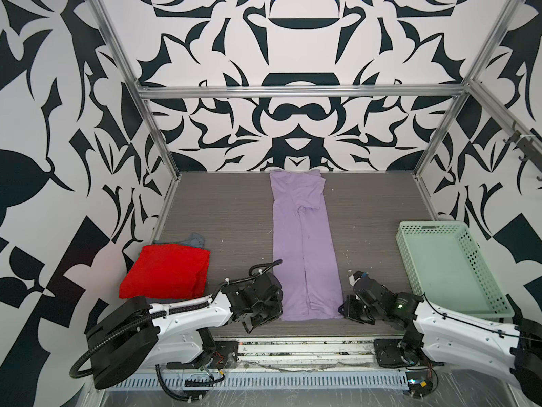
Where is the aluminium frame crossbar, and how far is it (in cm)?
(448, 89), 98.2 cm
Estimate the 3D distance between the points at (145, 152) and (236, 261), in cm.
57.7
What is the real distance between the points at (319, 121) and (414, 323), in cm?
79.7
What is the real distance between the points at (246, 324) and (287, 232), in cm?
41.2
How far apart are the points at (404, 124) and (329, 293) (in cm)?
76.0
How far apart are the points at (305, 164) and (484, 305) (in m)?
0.864
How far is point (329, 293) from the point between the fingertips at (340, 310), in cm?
6.2
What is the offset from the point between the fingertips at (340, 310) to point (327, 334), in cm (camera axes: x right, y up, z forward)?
-4.8, -5.7, -4.0
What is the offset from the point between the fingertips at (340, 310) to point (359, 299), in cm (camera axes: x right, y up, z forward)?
4.2, 6.4, -7.4
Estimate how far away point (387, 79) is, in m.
0.938
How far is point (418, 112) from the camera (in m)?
1.037
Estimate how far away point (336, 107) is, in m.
1.042
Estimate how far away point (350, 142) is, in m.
1.158
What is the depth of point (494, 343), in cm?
46.6
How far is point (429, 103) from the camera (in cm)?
101.9
